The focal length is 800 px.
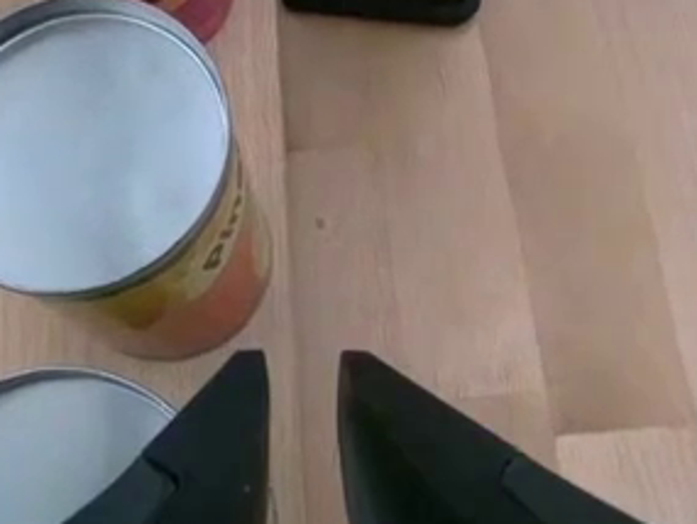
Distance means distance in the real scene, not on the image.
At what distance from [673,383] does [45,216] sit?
22.3 cm

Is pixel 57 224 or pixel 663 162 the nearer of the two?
pixel 57 224

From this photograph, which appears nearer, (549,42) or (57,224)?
(57,224)

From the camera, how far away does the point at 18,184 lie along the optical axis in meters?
0.158

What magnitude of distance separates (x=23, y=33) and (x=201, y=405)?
0.121m

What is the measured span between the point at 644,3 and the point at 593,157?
0.069 metres

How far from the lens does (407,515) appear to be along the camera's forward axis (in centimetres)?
7.7

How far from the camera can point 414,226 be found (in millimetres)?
302

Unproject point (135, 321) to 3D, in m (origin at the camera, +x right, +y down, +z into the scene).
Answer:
(-0.050, 0.014, 0.179)

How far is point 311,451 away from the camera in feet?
0.915

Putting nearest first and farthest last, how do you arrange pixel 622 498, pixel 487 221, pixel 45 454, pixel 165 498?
pixel 165 498 < pixel 45 454 < pixel 622 498 < pixel 487 221

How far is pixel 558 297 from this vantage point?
29.5 cm

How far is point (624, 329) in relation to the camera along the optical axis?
0.292 meters

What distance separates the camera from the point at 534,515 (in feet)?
0.210

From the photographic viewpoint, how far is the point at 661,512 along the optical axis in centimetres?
27.6

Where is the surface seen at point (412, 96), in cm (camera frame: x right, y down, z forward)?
(2.3, -6.5, 31.5)

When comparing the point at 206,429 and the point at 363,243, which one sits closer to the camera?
the point at 206,429

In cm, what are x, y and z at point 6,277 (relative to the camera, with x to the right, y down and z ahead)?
(-6.9, 0.3, 15.1)

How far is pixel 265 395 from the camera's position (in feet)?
0.287

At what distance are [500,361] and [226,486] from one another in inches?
9.16

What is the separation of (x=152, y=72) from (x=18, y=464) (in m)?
0.085

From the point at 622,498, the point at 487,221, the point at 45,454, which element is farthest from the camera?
the point at 487,221
